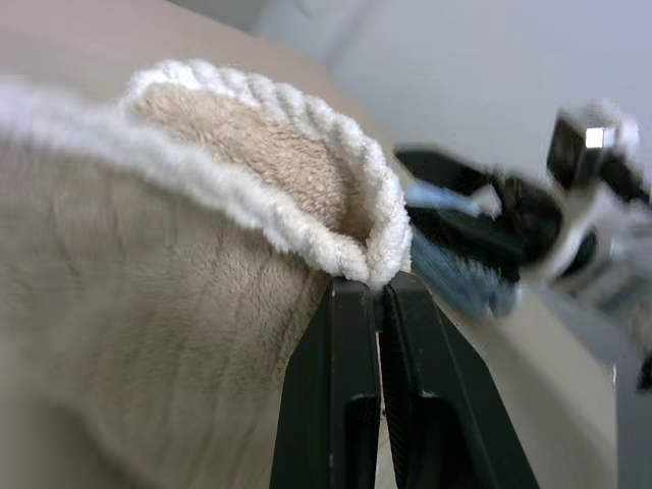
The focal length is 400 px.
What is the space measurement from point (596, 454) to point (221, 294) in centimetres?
48.0

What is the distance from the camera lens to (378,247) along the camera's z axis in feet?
0.285

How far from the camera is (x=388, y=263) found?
0.282 feet

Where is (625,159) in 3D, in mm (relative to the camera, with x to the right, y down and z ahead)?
(157, -48, 212)

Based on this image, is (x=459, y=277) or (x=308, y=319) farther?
(x=459, y=277)

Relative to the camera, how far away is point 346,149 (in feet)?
0.335

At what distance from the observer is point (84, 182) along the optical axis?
90 millimetres

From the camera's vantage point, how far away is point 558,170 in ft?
0.793

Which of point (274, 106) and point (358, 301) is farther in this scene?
point (274, 106)

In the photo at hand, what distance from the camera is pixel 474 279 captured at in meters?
0.422

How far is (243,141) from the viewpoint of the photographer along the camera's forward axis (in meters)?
0.100

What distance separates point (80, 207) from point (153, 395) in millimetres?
50

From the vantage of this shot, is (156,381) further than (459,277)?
No

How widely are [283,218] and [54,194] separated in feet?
0.179

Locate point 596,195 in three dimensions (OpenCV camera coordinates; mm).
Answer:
(152, -31, 229)

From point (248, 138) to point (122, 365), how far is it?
0.216 ft

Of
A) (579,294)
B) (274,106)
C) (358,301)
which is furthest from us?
(579,294)

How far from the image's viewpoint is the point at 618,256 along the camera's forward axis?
10.04 inches

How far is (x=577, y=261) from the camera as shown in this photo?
0.854 ft

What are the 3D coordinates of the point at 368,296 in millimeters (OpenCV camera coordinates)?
(8, 10, 80)

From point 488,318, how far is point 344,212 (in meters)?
0.428

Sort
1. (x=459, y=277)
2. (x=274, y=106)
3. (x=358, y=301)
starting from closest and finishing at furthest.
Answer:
(x=358, y=301) < (x=274, y=106) < (x=459, y=277)

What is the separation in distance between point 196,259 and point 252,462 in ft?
0.177
